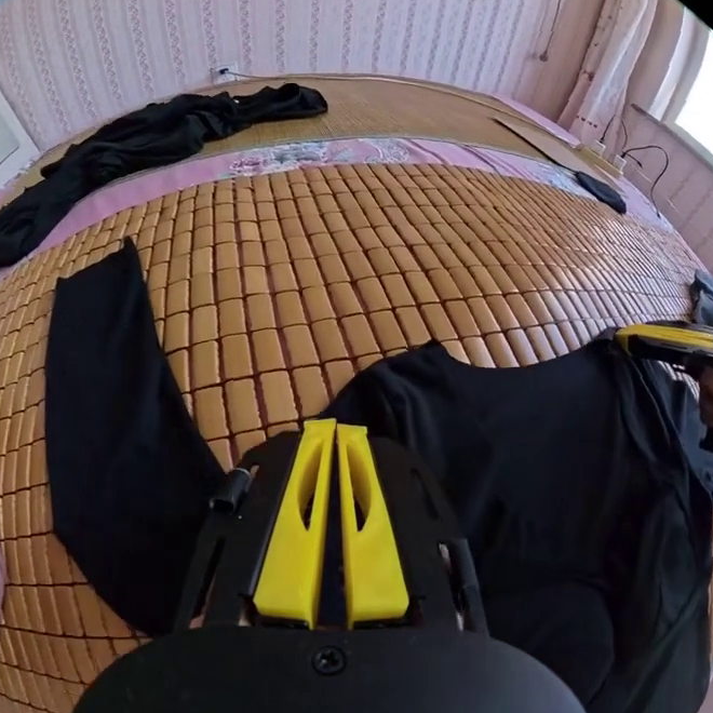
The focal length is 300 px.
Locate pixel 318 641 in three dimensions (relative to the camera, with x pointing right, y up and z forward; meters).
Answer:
(-0.007, -0.051, 0.038)

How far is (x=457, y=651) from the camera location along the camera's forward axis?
0.036 metres

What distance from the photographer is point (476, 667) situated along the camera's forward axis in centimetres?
3.3

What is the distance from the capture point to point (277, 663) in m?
0.033

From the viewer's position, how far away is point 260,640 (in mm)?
37

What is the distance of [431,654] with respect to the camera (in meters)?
0.036

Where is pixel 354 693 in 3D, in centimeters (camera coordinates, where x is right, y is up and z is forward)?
(0.1, -5.4, 2.9)

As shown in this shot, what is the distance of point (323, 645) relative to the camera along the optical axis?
38 millimetres

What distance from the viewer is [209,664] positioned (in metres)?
0.031

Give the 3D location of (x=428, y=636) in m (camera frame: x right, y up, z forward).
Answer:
(0.015, -0.051, 0.039)

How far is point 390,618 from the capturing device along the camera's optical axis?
0.050 m

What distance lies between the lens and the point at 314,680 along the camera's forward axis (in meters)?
0.031
